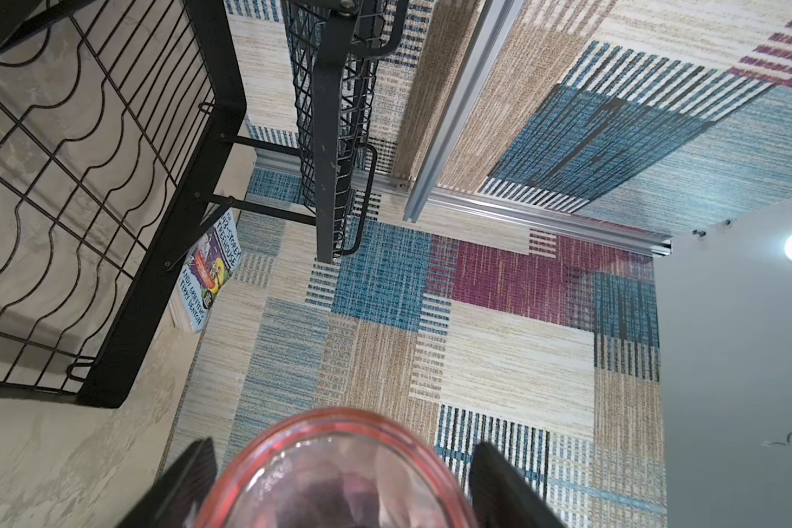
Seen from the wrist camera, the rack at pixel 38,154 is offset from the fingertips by 0.25 m left.
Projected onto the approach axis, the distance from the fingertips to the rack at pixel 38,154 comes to 0.24 m.
